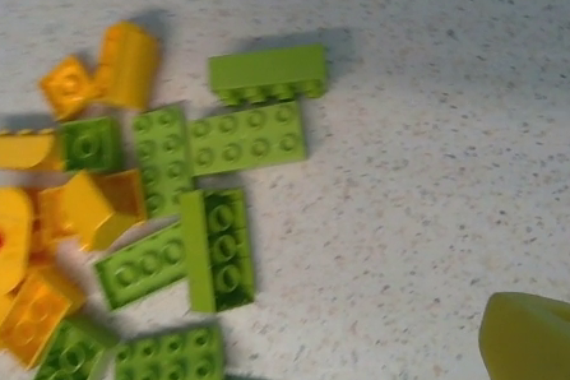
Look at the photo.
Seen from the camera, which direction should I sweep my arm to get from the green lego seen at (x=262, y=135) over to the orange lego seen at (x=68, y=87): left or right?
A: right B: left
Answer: B
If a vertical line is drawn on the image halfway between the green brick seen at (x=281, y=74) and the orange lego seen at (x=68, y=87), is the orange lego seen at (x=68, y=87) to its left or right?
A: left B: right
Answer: A
